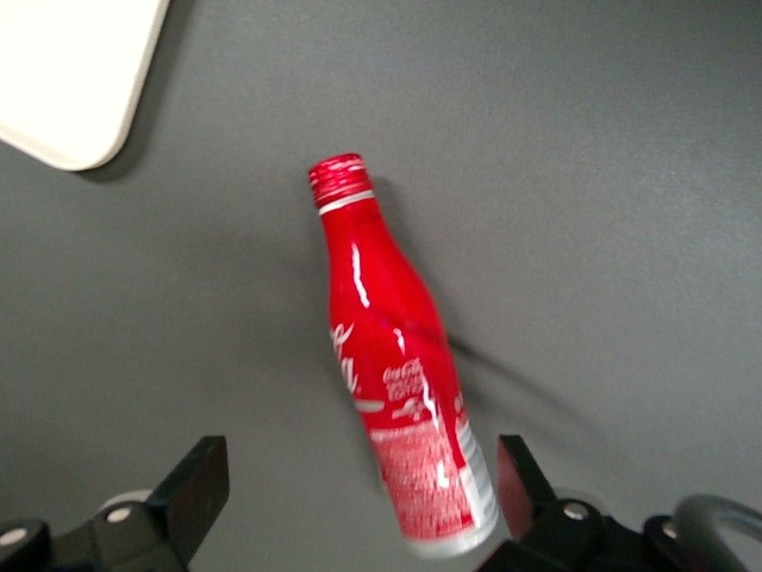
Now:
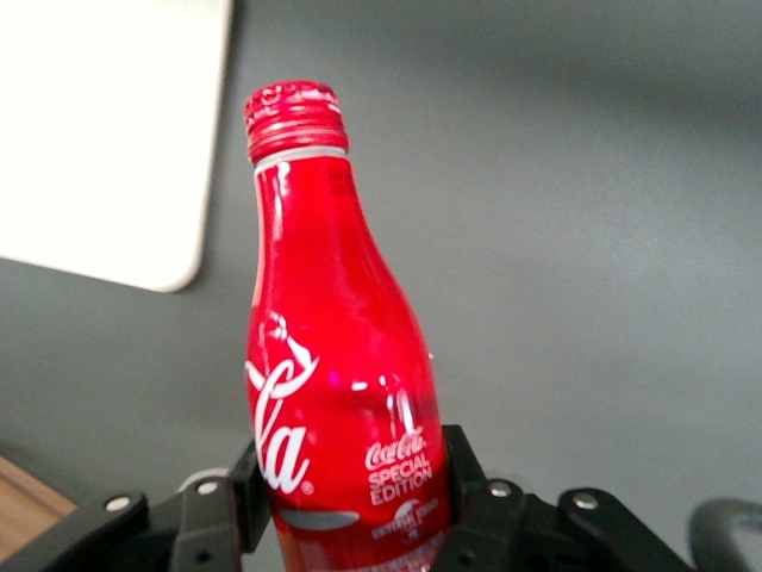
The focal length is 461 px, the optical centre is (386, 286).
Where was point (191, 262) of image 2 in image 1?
[116, 143]
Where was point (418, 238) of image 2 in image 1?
[464, 188]
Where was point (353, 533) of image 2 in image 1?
moved
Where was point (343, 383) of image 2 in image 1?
moved
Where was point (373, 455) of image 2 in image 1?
moved
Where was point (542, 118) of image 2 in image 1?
[729, 32]
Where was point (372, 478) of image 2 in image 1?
moved
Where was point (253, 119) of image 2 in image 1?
moved
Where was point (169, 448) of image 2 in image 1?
[38, 403]
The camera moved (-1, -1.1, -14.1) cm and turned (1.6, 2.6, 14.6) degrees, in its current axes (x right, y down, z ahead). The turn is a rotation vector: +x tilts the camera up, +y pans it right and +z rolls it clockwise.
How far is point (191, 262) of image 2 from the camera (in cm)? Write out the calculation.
Match in image 1: (116, 143)
Lens distortion: small
Without the rotation = (116, 143) rotated by (-1.6, -2.6, -14.6) degrees = (62, 230)
Disparity in x = 62 - 191 = -129 px
Pixels from centre = 62 - 386 = -324 px
Depth = (focal length * move right - pixels from centre * move ahead) / disparity = (461 * (-1) - (-324) * (-14.1)) / (-129) = (-461 - 4568.4) / (-129) = -5029.4 / (-129) = 39.0 cm
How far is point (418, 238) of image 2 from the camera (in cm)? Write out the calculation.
Match in image 1: (464, 188)
Lens distortion: small
Without the rotation = (464, 188) rotated by (-1.6, -2.6, -14.6) degrees = (417, 188)
Disparity in y = 188 - 238 = -50 px
Pixels from centre = 188 - 286 = -98 px
Depth = (focal length * move down - pixels from centre * move ahead) / disparity = (461 * (-1.1) - (-98) * (-14.1)) / (-50) = (-507.1 - 1381.8) / (-50) = -1888.9 / (-50) = 37.8 cm
